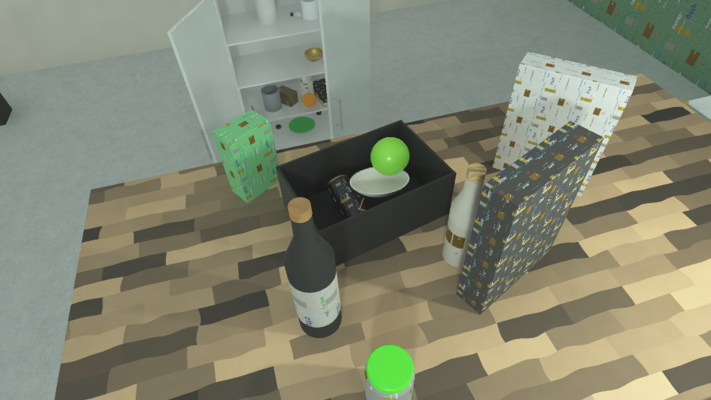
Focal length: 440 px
<question>Which is the closer of the two, the bottle located at [463, 216] or the bowl located at [378, 182]?</question>
<answer>the bottle</answer>
<question>Is the box located at [247, 155] nearer to the point the photo was taken from than the jar located at [389, 374]? Yes or no?</question>
<answer>no</answer>
<question>how far behind the point at [678, 342], depth-wise, is the point at [0, 255] (cm)? Roughly is fine.</question>
<answer>137cm</answer>
<question>What is the depth value of the point at [353, 246] (cm)? Roughly is fine.</question>
<answer>85cm</answer>
<question>Give the 3D distance separating the point at [0, 255] and the box located at [247, 155]. Use cm. Roughly is fine.</question>
<answer>193cm</answer>
